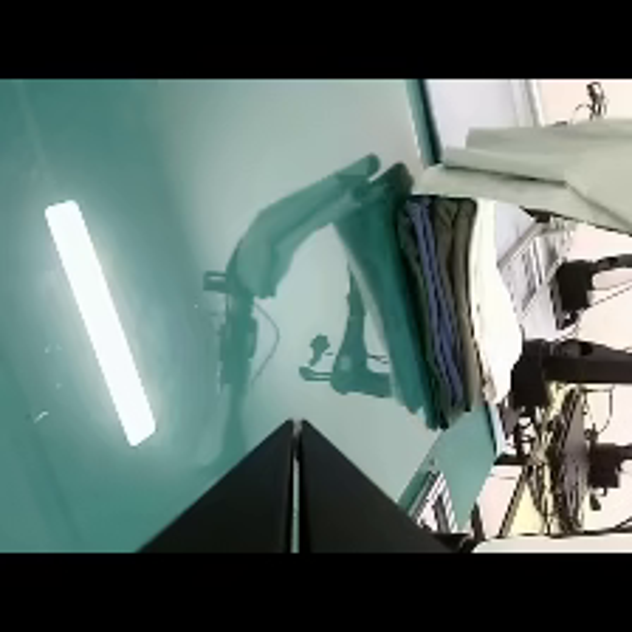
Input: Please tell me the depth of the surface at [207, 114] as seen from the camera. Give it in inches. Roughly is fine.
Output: around 24 inches
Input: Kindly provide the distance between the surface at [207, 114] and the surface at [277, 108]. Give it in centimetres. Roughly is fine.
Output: around 13 centimetres
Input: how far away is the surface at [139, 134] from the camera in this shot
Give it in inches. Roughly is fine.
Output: around 21 inches
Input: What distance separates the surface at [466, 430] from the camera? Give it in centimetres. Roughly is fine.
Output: around 114 centimetres
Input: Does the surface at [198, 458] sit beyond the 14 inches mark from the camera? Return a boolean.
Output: true
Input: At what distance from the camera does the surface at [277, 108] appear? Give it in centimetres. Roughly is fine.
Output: around 72 centimetres
